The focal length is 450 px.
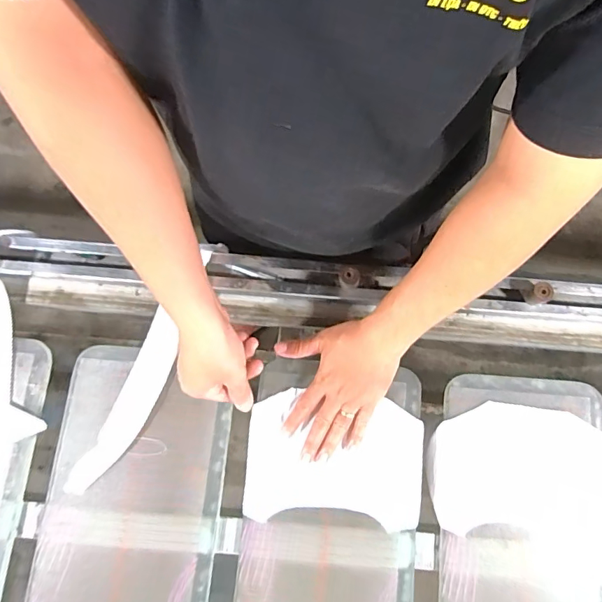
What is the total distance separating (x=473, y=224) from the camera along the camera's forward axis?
13.68 inches

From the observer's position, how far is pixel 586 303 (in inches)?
20.94

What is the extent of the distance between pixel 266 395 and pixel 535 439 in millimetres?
334

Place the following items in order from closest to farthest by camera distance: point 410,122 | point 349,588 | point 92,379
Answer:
1. point 410,122
2. point 349,588
3. point 92,379

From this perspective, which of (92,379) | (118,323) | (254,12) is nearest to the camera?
(254,12)

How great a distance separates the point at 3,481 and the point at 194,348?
0.31 metres

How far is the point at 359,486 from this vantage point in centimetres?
53.6

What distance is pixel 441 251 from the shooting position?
384 millimetres

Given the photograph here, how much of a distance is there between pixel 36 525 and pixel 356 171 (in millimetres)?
555

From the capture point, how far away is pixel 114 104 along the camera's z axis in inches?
13.27

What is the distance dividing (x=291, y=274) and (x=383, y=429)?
0.744ft

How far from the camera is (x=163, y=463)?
56.0 cm

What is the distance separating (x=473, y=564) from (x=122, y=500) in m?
0.41

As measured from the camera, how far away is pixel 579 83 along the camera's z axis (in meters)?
0.23

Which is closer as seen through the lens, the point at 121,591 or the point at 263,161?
the point at 263,161

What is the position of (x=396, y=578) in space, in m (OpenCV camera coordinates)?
(0.113, 0.314, 0.509)

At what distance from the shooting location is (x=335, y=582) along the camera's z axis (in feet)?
1.68

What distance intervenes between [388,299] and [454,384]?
0.17 meters

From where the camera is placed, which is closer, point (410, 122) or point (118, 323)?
point (410, 122)

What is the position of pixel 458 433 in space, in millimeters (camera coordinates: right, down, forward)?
(202, 165, 543)

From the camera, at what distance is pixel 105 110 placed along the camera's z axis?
1.096 feet

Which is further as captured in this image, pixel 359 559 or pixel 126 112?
pixel 359 559

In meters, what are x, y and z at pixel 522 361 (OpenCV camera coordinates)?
(0.678, 0.182, 1.276)
